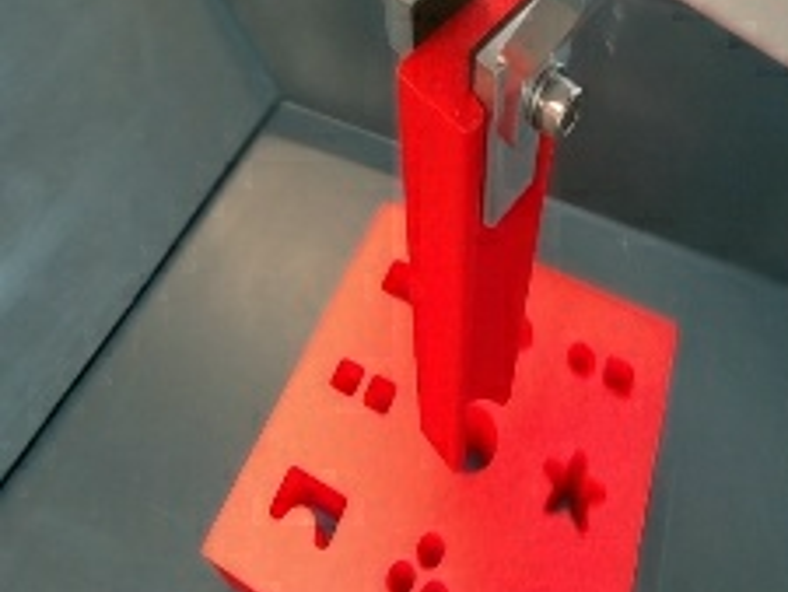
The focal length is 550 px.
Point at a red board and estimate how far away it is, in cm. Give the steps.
Location: (344, 520)
Endpoints: (281, 403), (635, 555)
Size in pixels = sqrt((635 - 281)^2 + (555 - 403)^2) = 385 px
Real size: about 22.5 cm
Distance = focal length * real size / size in pixels = 550 * 22.5 / 385 = 32.1 cm
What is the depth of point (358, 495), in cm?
32.6
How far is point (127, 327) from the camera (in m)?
0.446
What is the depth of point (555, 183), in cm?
49.4
